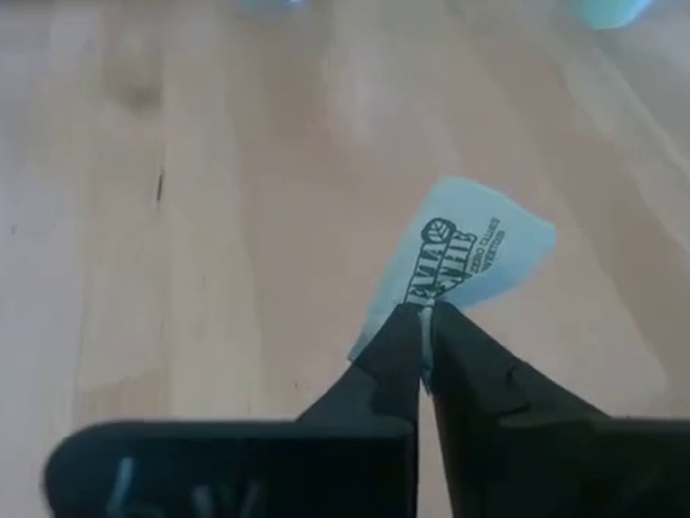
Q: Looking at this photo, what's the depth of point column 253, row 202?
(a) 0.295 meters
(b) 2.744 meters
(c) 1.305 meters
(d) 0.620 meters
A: a
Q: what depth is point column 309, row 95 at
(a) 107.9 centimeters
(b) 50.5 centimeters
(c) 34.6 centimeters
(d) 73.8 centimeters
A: c
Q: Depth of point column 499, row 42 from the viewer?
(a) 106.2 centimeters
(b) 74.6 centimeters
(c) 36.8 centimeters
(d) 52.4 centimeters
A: c
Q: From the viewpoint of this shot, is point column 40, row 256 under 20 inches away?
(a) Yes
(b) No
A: a
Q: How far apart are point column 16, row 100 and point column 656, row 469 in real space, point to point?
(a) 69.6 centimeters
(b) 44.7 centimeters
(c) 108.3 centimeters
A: b
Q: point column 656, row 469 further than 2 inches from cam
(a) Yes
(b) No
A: b
